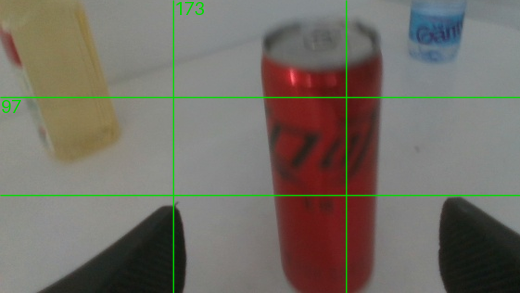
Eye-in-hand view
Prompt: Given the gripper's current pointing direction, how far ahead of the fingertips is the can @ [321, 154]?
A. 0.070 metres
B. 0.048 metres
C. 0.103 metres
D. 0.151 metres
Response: A. 0.070 metres

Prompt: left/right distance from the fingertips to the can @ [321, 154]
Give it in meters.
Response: right: 0.008 metres

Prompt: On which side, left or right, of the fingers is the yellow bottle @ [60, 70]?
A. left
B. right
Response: A. left

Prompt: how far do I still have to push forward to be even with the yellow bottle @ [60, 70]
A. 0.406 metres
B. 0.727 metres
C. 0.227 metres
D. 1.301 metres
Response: C. 0.227 metres

